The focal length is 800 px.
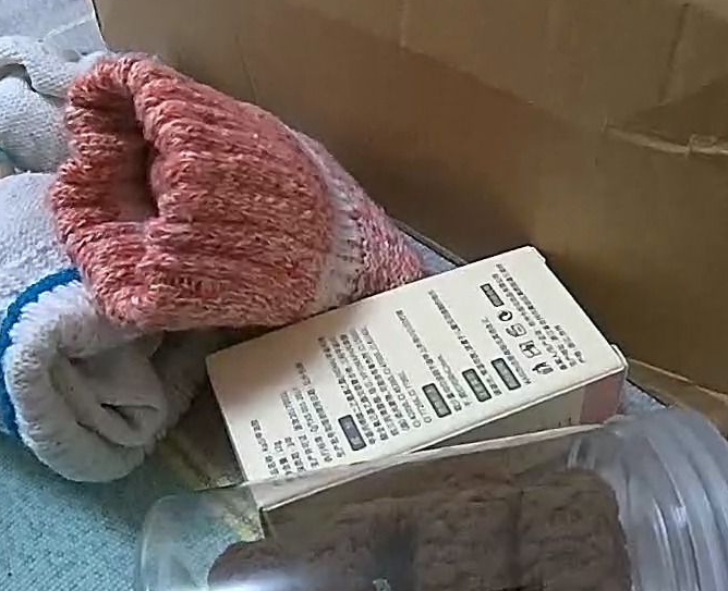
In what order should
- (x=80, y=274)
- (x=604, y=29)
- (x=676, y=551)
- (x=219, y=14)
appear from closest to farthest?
(x=676, y=551) → (x=604, y=29) → (x=80, y=274) → (x=219, y=14)

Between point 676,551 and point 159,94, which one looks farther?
point 159,94

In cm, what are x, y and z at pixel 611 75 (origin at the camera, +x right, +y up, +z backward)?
(4.2, 4.0, -13.6)

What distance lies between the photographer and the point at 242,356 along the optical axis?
168 mm

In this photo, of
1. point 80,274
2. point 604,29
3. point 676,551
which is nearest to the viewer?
point 676,551

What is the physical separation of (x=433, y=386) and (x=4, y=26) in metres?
0.336

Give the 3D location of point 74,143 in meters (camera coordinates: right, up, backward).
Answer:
(-0.059, 0.033, -0.158)

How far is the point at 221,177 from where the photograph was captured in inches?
5.68

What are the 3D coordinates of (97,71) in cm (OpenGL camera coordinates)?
(-5.4, 4.7, -15.5)

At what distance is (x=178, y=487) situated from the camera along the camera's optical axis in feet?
0.573

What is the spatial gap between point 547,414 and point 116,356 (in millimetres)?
87

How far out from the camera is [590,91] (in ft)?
0.465

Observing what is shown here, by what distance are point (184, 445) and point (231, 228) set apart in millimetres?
61

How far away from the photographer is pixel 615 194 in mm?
152

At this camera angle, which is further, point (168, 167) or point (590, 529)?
point (168, 167)

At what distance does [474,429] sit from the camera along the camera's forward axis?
15.0 cm

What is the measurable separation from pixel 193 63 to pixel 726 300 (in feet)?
0.625

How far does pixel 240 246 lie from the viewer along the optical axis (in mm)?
148

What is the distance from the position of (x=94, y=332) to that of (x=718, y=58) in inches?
4.71

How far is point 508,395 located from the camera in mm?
153

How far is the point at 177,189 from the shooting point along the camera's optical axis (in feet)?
0.454

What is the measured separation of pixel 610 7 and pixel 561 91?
2.3 cm

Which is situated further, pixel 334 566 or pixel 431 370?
pixel 431 370
